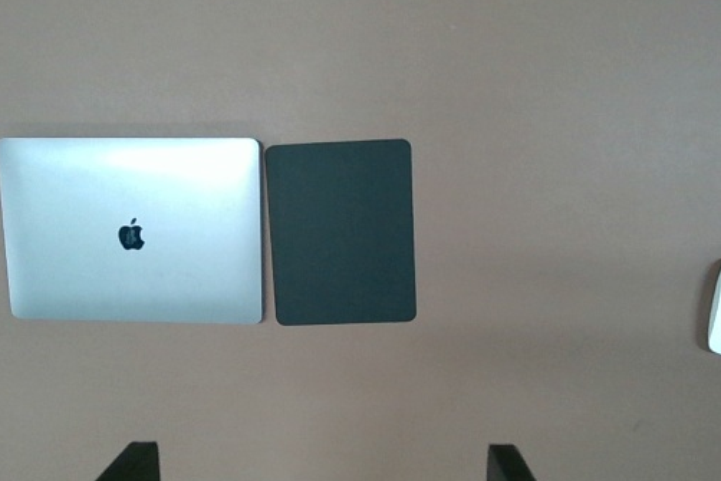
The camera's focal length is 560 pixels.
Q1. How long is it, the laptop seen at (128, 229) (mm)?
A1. 303 millimeters

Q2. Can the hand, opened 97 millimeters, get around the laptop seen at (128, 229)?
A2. No

